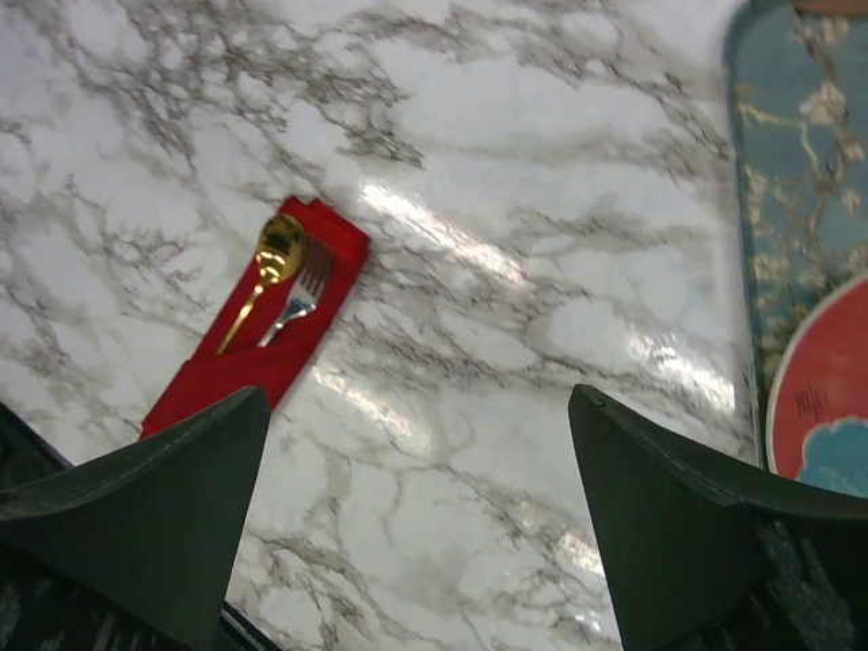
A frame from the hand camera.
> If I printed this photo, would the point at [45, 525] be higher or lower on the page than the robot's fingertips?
lower
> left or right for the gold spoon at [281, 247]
left
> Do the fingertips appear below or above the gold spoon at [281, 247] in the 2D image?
below
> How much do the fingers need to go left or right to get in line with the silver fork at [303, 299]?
left: 3.6 inches
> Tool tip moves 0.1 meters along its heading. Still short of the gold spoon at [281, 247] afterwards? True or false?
true
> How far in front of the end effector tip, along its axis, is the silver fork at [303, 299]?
about 7.6 inches
